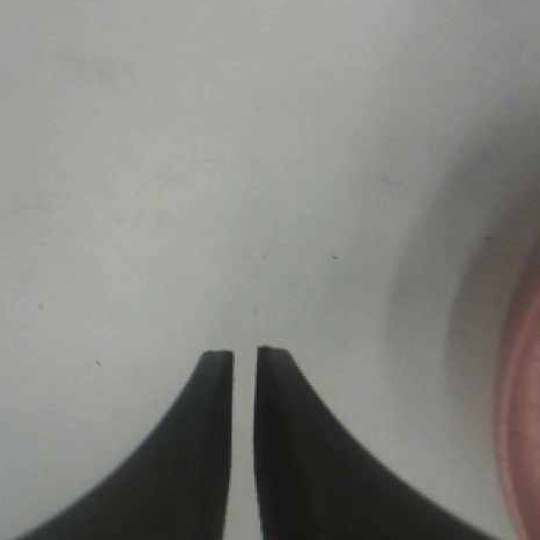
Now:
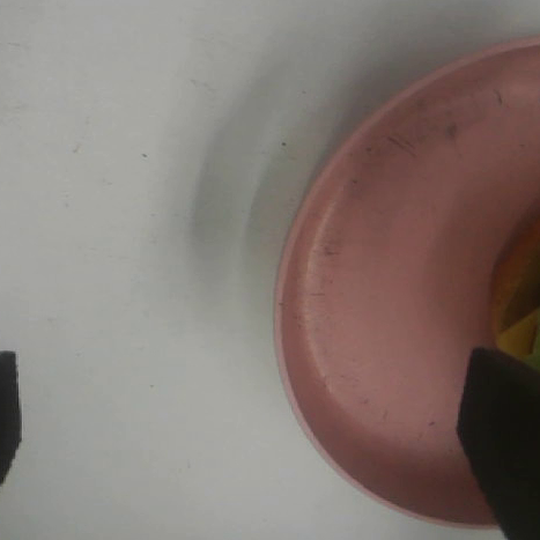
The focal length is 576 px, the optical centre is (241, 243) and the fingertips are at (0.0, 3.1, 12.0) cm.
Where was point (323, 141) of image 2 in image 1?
[535, 233]
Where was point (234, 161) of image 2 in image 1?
[432, 258]
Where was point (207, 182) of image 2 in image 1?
[403, 281]
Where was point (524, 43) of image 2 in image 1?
out of view
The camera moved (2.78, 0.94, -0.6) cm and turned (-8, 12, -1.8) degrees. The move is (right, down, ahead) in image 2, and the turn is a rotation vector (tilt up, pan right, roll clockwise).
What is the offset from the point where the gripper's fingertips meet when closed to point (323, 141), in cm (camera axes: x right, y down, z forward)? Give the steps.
Match in image 1: (535, 233)
Lens distortion: small
With the camera's turn undone = (535, 233) rotated by (8, -12, 1.8) degrees = (399, 162)
Disparity in x = 399 - 323 = 76 px
Pixels from centre = 399 - 241 = 158 px
Depth = (focal length * move right - pixels from centre * move ahead) / disparity = (576 * 2.78 - 158 * (-0.6)) / 76 = (1601.28 - (-94.8)) / 76 = 1696.08 / 76 = 22.3 cm
Right of the camera = (x - centre x) * depth / focal length = (323 - 241) * 22.3 / 576 = 3.2 cm
Down from the camera = (y - centre y) * depth / focal length = (141 - 243) * 22.3 / 576 = -3.9 cm
From the fingertips = (right, down, depth) - fingertips = (3.2, -3.9, 22.3) - (0.0, 3.1, 12.0) = (3.2, -7.0, 10.3) cm
Between the fingers? no
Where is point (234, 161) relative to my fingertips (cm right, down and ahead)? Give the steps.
Match in image 1: (432, 258)
Lens distortion: small
With the camera's turn undone = (432, 258) rotated by (8, -12, 1.8) degrees = (306, 182)
Disparity in x = 306 - 234 = 72 px
Pixels from centre = 306 - 241 = 65 px
Depth = (focal length * move right - pixels from centre * move ahead) / disparity = (576 * 2.78 - 65 * (-0.6)) / 72 = (1601.28 - (-39)) / 72 = 1640.28 / 72 = 22.8 cm
Right of the camera = (x - centre x) * depth / focal length = (234 - 241) * 22.8 / 576 = -0.3 cm
Down from the camera = (y - centre y) * depth / focal length = (161 - 243) * 22.8 / 576 = -3.2 cm
From the fingertips = (right, down, depth) - fingertips = (-0.3, -3.2, 22.8) - (0.0, 3.1, 12.0) = (-0.3, -6.3, 10.8) cm
Between the fingers? no
